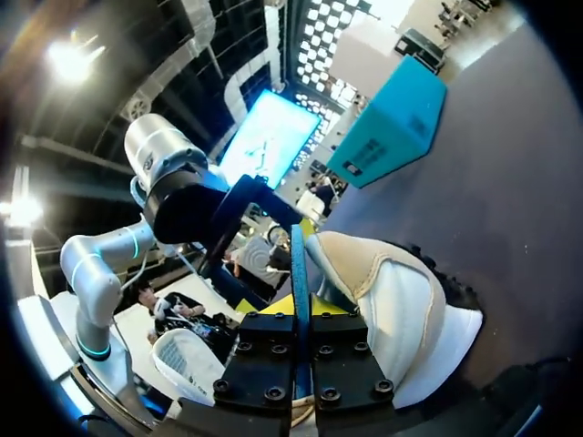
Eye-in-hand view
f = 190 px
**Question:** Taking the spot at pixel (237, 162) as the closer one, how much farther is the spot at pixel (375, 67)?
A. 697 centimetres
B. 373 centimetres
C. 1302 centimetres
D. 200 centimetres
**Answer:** D.

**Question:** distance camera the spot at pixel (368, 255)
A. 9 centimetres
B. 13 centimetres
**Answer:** A.

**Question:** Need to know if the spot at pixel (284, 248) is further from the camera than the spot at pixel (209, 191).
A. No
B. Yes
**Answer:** B.

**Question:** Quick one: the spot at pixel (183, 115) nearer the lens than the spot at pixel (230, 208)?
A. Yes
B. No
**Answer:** B.

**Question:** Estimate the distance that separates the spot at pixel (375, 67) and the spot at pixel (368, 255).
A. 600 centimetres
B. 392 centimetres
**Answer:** A.

